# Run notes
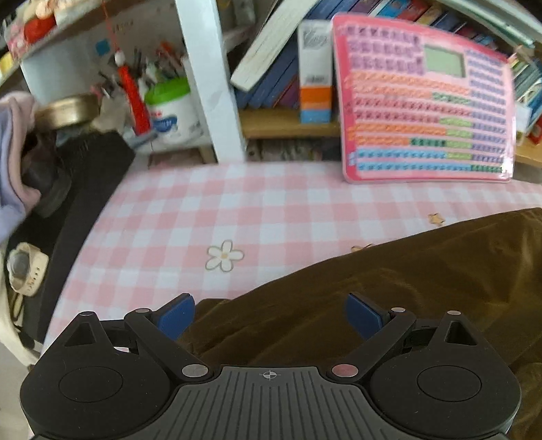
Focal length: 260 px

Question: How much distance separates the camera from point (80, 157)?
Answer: About 32.2 centimeters.

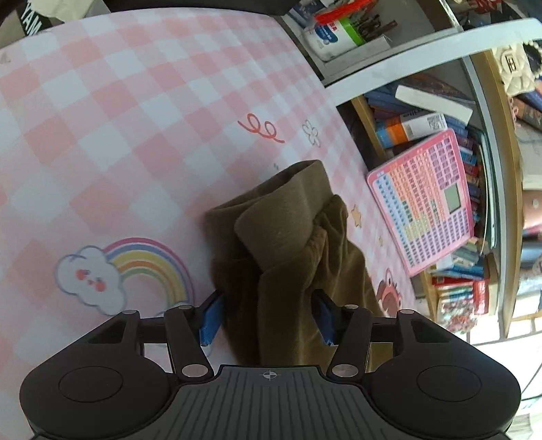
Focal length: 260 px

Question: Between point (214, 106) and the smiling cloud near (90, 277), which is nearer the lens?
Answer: The smiling cloud near (90, 277).

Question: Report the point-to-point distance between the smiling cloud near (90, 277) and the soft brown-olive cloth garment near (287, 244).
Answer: About 10.6 centimeters.

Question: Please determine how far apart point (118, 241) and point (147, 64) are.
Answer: About 13.3 centimeters.

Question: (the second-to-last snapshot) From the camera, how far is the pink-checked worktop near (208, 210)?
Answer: About 29.6 centimeters.

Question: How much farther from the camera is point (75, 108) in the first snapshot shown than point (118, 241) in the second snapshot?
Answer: 20.4 centimeters.

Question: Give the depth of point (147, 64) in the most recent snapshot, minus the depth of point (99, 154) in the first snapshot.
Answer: -18.1 centimeters.

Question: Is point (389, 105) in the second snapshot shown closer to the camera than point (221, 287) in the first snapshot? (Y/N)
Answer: N.

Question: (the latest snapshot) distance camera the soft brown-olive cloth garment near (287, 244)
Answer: About 13.6 centimeters.

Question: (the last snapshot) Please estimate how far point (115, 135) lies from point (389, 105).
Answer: About 49.8 centimeters.

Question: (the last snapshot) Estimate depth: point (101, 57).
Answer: About 12.1 centimeters.

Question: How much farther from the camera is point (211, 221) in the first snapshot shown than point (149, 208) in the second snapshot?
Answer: 14.7 centimeters.

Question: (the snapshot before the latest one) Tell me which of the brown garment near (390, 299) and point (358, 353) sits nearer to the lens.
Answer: Point (358, 353).

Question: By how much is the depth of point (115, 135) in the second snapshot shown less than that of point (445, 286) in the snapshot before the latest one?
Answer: 6.3 centimeters.

